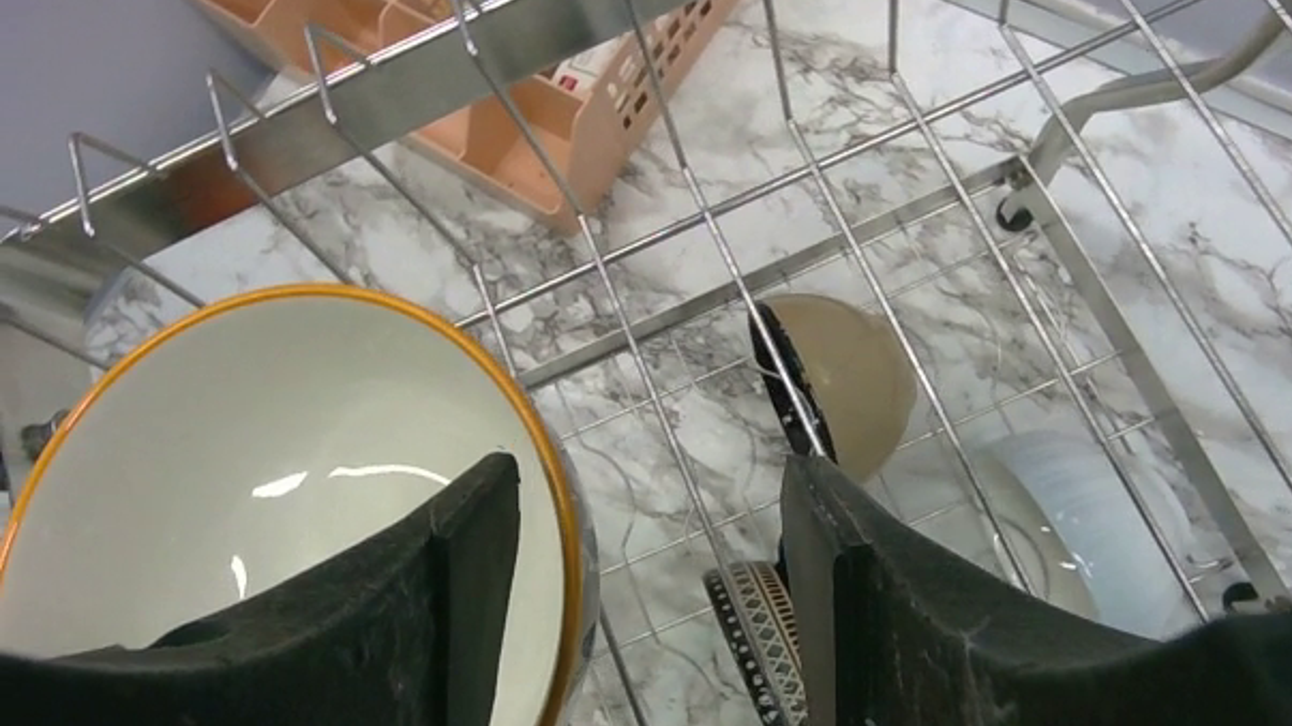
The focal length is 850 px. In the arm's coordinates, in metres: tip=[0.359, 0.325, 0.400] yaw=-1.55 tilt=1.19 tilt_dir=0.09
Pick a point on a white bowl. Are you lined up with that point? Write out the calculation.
White bowl: at (283, 422)
Where the gripper would land if it went straight down: (773, 576)
Offset right in the picture: about -0.081 m
Offset up in the picture: about 0.014 m
Picture right, in the arm's axes = (cos(yaw), sin(yaw)) = (cos(-1.55), sin(-1.55)) = (0.021, -1.000)
Picture up, in the arm's axes = (-sin(yaw), cos(yaw)) = (1.000, 0.021)
Move = offset right * picture right + offset up * picture up = -0.081 * (0.021, -1.000) + 0.014 * (1.000, 0.021) = (0.012, 0.081) m
New position = tip + move = (0.359, 0.325) + (0.012, 0.081) = (0.371, 0.406) m
Distance to move = sqrt(0.012^2 + 0.081^2) = 0.082 m
Lined up (within 0.02 m)? 0.082 >= 0.02, so no
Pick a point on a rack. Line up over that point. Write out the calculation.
Rack: at (622, 384)
Where the gripper would land if it went straight down: (773, 576)
Offset right in the picture: about -0.093 m
Offset up in the picture: about 0.124 m
Picture right, in the arm's axes = (cos(yaw), sin(yaw)) = (cos(-1.55), sin(-1.55)) = (0.021, -1.000)
Picture up, in the arm's axes = (-sin(yaw), cos(yaw)) = (1.000, 0.021)
Move = offset right * picture right + offset up * picture up = -0.093 * (0.021, -1.000) + 0.124 * (1.000, 0.021) = (0.122, 0.096) m
New position = tip + move = (0.359, 0.325) + (0.122, 0.096) = (0.481, 0.421) m
Distance to move = sqrt(0.122^2 + 0.096^2) = 0.155 m
Already lined up (within 0.02 m)? 0.155 >= 0.02, so no
